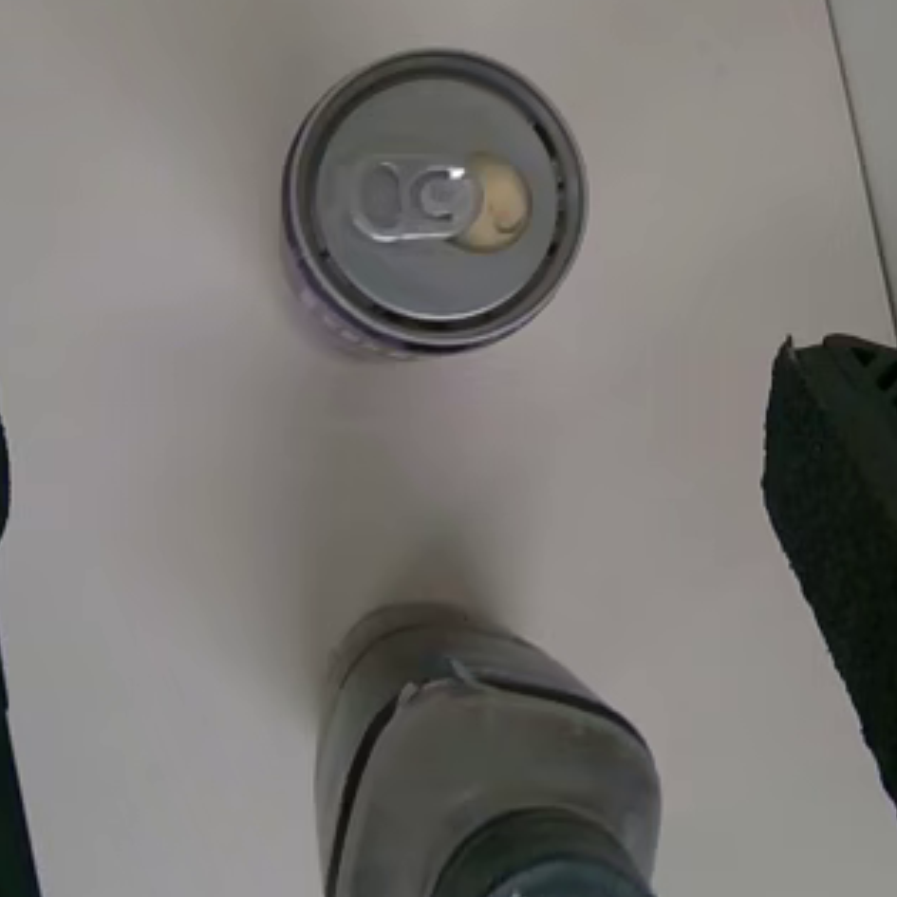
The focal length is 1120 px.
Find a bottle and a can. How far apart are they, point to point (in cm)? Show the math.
Bottle: pixel (485, 793), depth ≈ 20.8 cm
Can: pixel (437, 175), depth ≈ 20.4 cm
Offset in the image plane ≈ 11.5 cm
Depth offset = 20.8 - 20.4 = 0.4 cm
Total distance = √(offset in the image plane² + depth offset²) = √(11.5² + 0.4²) = 11.5 cm
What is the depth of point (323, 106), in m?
0.20
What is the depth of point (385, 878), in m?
0.21
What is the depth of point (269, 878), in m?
0.33
